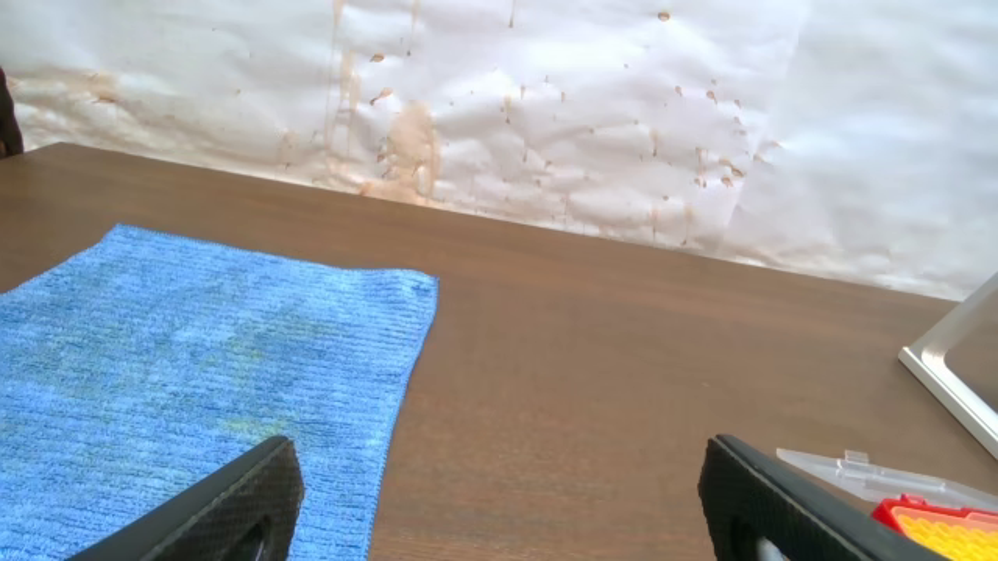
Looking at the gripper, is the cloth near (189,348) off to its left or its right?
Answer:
left
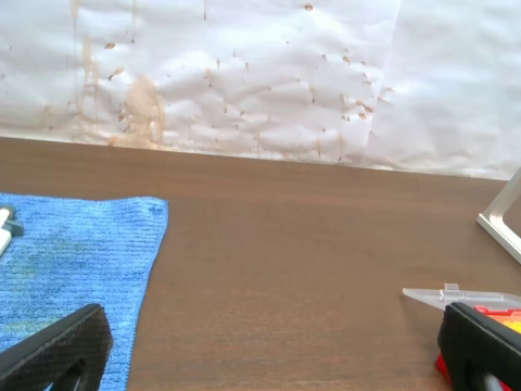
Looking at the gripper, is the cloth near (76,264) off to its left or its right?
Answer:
left
